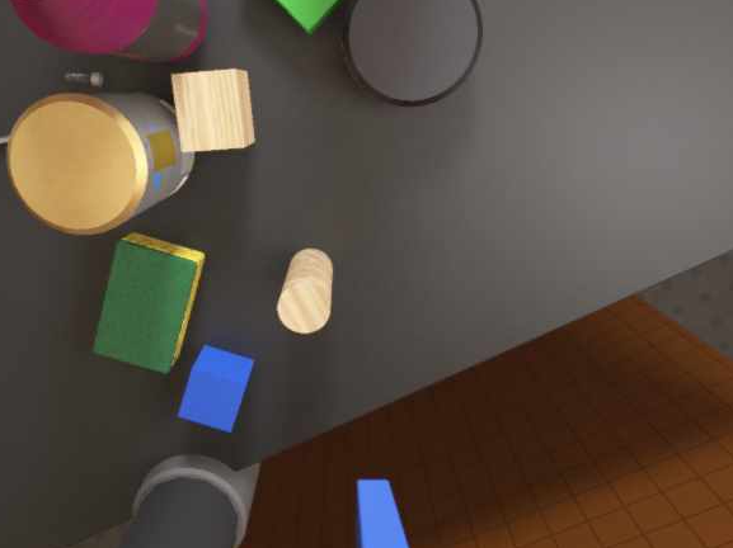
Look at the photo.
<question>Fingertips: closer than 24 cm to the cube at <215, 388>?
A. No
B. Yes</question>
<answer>A</answer>
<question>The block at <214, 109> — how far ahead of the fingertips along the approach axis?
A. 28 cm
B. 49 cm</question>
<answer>A</answer>
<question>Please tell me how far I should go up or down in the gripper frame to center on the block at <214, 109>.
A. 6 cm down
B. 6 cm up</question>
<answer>B</answer>
